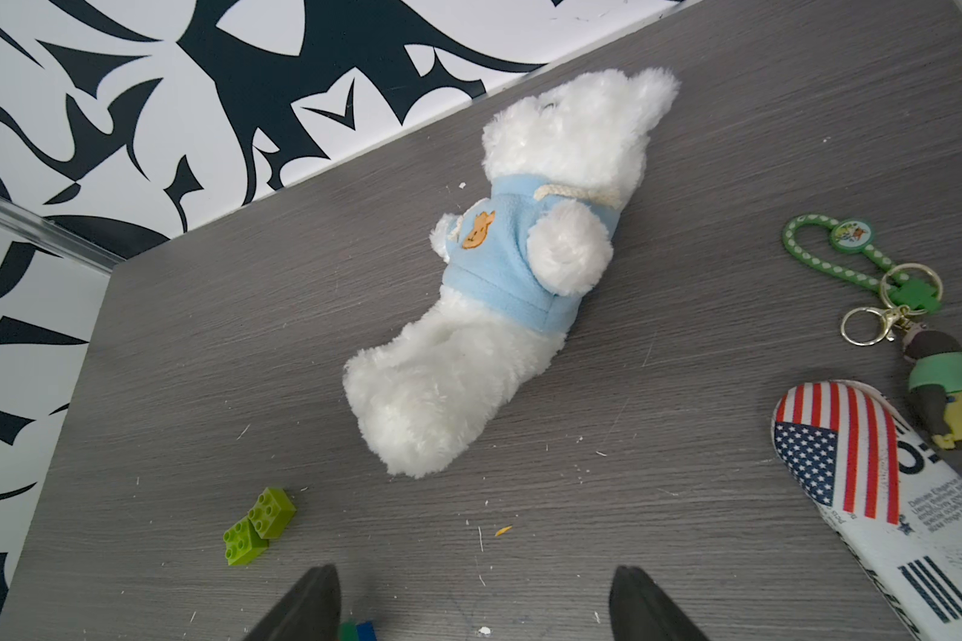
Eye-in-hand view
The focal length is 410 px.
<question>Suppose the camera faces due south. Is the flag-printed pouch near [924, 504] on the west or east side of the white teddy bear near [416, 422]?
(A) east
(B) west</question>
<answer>B</answer>
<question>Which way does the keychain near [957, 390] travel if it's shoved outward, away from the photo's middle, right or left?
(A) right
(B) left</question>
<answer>A</answer>
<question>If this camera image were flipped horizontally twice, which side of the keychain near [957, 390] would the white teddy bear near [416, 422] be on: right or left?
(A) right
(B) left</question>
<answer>B</answer>
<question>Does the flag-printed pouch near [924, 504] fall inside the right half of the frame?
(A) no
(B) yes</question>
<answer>B</answer>
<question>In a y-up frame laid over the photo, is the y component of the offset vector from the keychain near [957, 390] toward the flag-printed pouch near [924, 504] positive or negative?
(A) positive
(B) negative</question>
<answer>B</answer>
